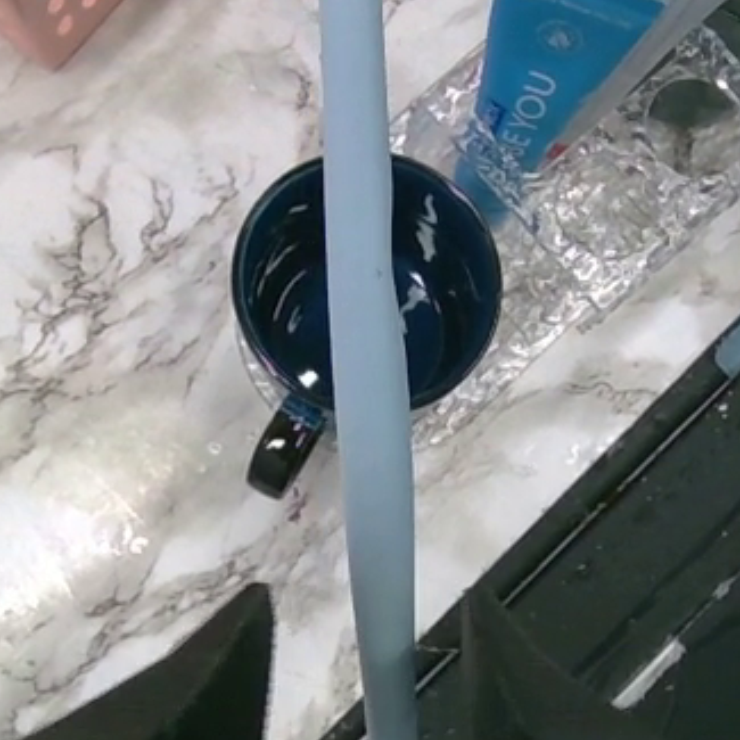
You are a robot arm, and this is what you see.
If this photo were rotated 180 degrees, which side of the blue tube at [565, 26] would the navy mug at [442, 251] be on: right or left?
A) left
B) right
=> B
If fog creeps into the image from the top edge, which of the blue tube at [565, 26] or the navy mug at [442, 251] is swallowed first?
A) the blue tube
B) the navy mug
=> A
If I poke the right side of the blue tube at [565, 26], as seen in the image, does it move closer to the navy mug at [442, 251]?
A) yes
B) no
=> A
